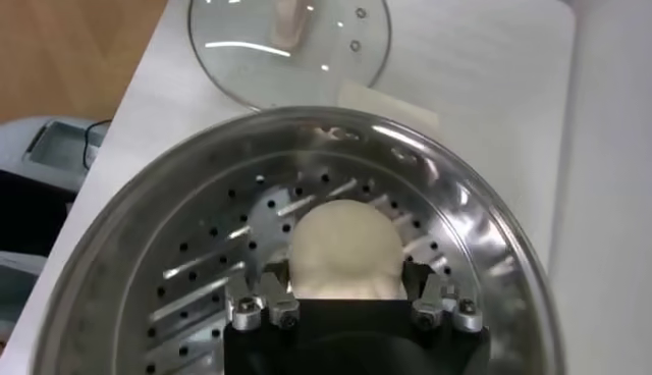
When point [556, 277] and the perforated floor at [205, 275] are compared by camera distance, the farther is point [556, 277].
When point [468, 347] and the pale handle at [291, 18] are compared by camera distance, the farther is the pale handle at [291, 18].
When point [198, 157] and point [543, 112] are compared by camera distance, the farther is point [543, 112].
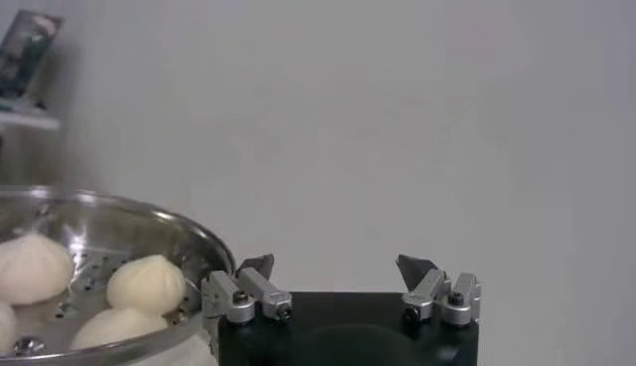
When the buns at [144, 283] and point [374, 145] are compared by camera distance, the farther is point [374, 145].
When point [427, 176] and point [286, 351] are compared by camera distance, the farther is point [427, 176].
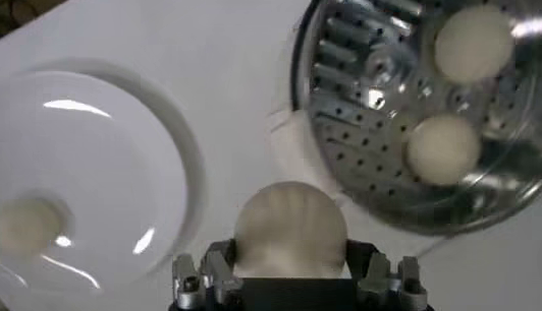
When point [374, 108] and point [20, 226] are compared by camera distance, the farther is point [20, 226].
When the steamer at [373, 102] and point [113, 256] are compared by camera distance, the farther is point [113, 256].
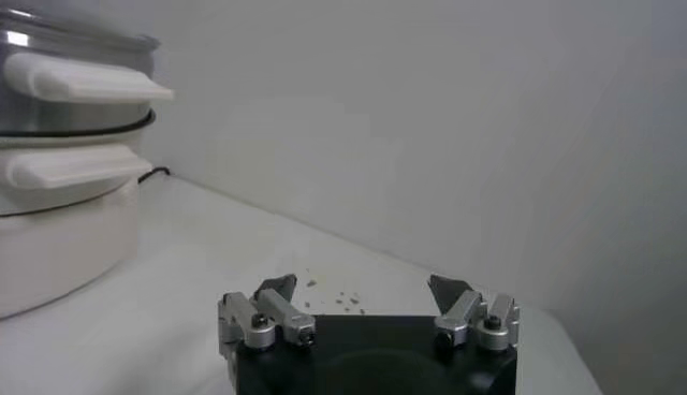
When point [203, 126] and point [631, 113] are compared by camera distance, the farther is point [203, 126].
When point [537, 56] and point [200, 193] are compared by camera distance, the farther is point [200, 193].
